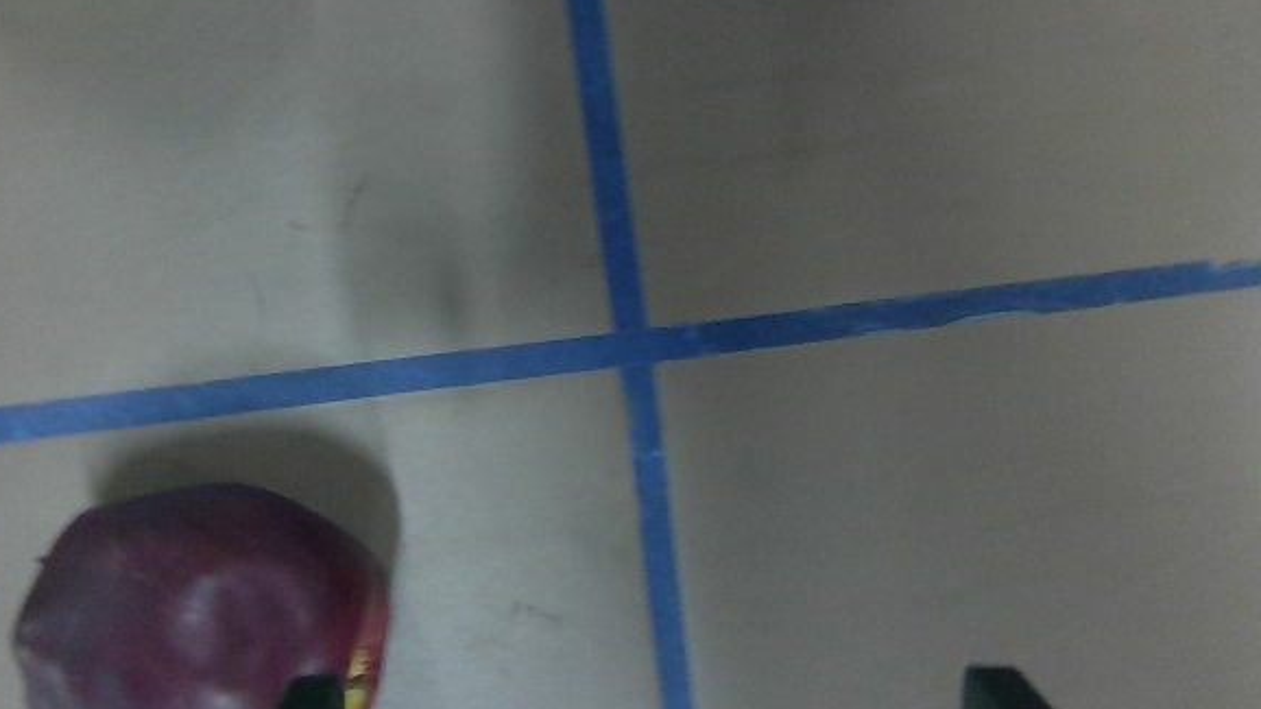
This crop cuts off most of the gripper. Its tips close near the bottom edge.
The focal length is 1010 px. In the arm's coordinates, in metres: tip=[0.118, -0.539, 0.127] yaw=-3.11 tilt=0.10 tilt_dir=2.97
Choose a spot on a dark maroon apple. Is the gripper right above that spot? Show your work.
Dark maroon apple: at (177, 607)
Spot straight below the gripper: (569, 470)
Gap right in the picture ≈ -0.092 m
Gap up in the picture ≈ -0.010 m
Picture right, in the arm's axes = (cos(yaw), sin(yaw)) = (cos(-3.11), sin(-3.11)) = (-1.000, -0.032)
Picture up, in the arm's axes = (-sin(yaw), cos(yaw)) = (0.032, -1.000)
Move = gap right × picture right + gap up × picture up = -0.092 × (-1.000, -0.032) + (-0.010) × (0.032, -1.000) = (0.092, 0.013) m
New position = tip + move = (0.118, -0.539) + (0.092, 0.013) = (0.210, -0.526) m
Distance to move = √(0.092² + 0.013²) = 0.093 m
Lined up (within 0.02 m)? 0.093 ≥ 0.02, so no
